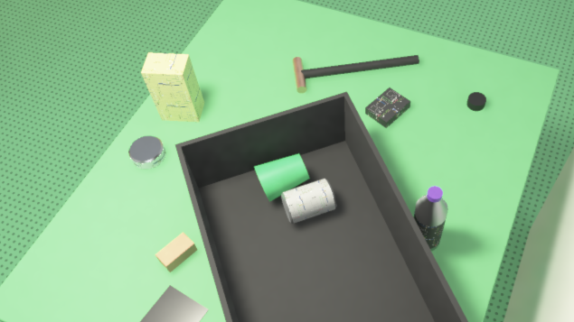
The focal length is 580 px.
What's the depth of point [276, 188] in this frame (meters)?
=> Roughly 1.31 m
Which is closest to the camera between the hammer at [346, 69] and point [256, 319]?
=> Point [256, 319]
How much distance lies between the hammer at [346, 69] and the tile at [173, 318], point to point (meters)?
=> Roughly 0.78 m
